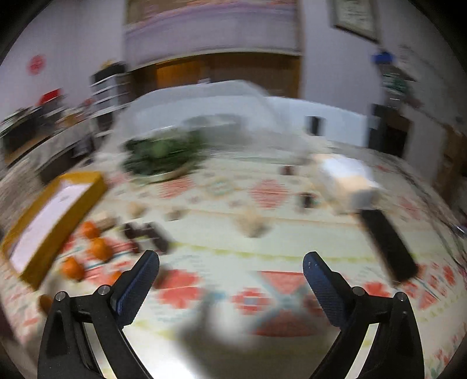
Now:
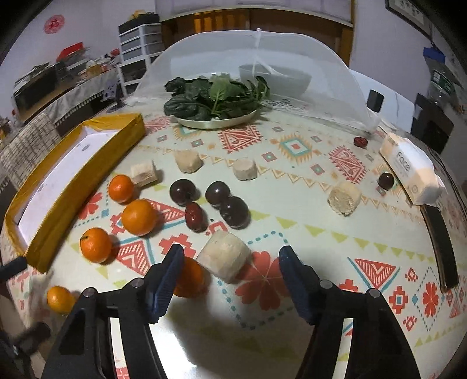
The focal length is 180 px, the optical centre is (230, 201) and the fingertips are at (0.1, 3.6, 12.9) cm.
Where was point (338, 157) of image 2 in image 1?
[259, 189]
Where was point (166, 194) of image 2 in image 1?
[119, 234]
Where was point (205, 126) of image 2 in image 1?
[150, 180]
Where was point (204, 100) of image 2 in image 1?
[150, 158]
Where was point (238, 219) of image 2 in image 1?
[164, 248]
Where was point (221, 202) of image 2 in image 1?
[154, 237]
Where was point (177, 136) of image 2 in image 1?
[131, 189]
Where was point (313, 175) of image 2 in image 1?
[229, 209]
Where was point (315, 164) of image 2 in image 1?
[233, 199]
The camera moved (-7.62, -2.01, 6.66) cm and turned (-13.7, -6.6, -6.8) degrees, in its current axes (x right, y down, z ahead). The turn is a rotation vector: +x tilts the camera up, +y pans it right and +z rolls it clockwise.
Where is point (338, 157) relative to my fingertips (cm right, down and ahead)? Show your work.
In image 1: (259, 189)
Lens distortion: too large to triangulate
Depth ≈ 24.7 cm
Right of the camera ≈ 17.4 cm
Down from the camera ≈ -7.1 cm
From the fingertips = (right, down, depth) - fingertips = (17.4, -7.1, 24.7) - (0.1, 3.6, 12.9) = (17.3, -10.7, 11.8) cm
Between the fingers? no
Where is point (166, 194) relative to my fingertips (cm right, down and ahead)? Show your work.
In image 1: (119, 234)
Lens distortion: too large to triangulate
Depth ≈ 20.2 cm
Right of the camera ≈ -7.5 cm
Down from the camera ≈ -0.8 cm
From the fingertips = (right, down, depth) - fingertips = (-7.5, -0.8, 20.2) - (0.1, 3.6, 12.9) = (-7.6, -4.4, 7.3) cm
Between the fingers? no
